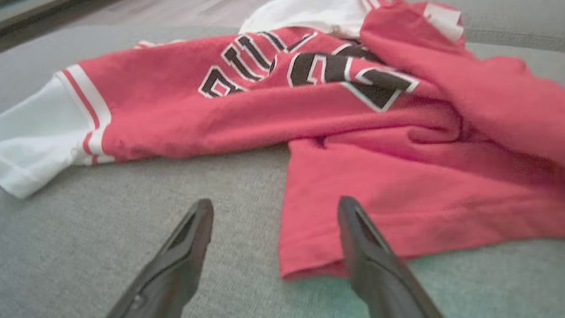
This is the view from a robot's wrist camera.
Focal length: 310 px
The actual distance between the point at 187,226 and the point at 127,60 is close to eighteen centimetres.
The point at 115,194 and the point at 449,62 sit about twenty centimetres from each other.
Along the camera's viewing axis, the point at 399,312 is six centimetres out.
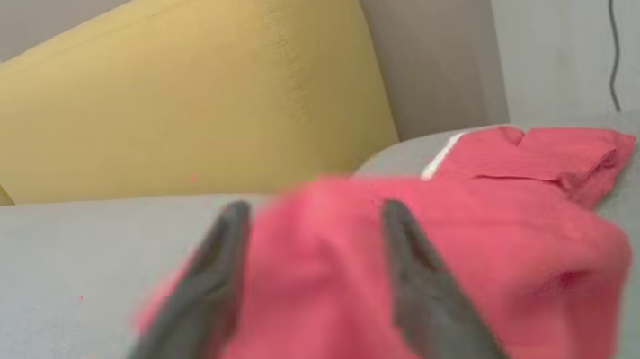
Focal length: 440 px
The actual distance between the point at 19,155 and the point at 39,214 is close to twenty-six centimetres.
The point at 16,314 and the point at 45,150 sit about fifty-eight centimetres from each other.
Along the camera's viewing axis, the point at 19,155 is one hundred ten centimetres out.
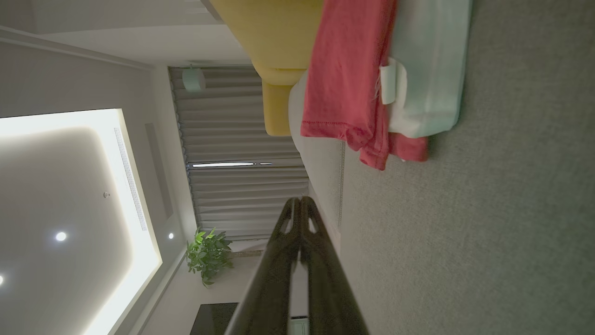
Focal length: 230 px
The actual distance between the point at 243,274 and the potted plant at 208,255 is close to fifty-eight centimetres.
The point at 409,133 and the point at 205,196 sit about four hundred sixteen centimetres from each other.
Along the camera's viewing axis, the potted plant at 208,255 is three hundred thirty-four centimetres out.
